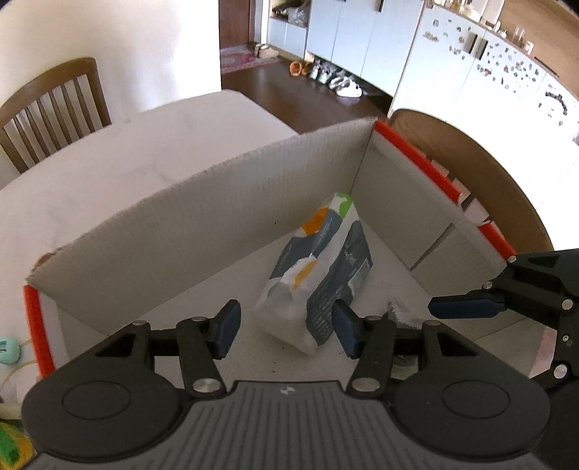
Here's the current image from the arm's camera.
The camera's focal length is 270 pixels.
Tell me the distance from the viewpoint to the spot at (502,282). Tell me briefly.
5.0 inches or so.

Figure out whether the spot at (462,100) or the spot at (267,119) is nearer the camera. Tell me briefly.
The spot at (267,119) is nearer.

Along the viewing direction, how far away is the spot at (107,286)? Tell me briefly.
6.0 inches or so.

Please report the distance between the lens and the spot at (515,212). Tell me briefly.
It's roughly 12.6 inches from the lens.

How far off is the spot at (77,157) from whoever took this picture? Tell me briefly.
The depth is 11.7 inches.

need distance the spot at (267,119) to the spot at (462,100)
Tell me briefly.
About 59.9 inches apart.

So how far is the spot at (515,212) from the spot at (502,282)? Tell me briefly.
12.4 inches or so.

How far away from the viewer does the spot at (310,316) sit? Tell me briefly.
The depth is 7.0 inches.

